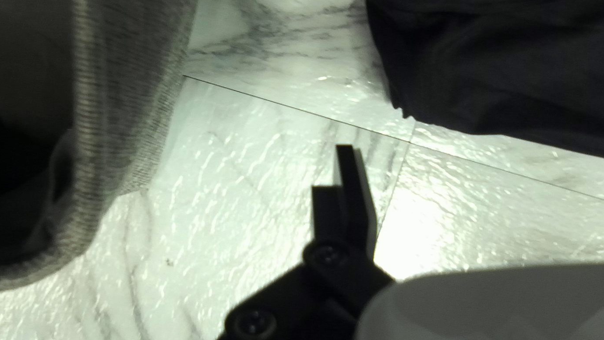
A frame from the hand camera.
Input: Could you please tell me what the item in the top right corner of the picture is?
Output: A piece of black fabric
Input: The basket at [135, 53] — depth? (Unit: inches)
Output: 5
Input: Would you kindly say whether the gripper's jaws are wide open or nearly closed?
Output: Nearly closed
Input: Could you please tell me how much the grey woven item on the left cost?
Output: Sorry, the photo can't tell me its price.
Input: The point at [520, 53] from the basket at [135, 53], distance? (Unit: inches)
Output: 8
